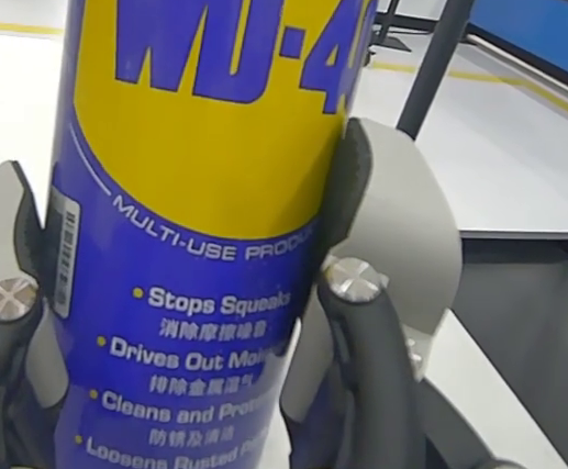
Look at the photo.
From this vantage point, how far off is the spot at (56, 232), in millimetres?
98
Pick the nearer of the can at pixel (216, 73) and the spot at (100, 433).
can at pixel (216, 73)
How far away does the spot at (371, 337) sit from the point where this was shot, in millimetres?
82
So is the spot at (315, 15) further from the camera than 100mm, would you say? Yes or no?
no
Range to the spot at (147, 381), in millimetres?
101
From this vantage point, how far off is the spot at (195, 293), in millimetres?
95
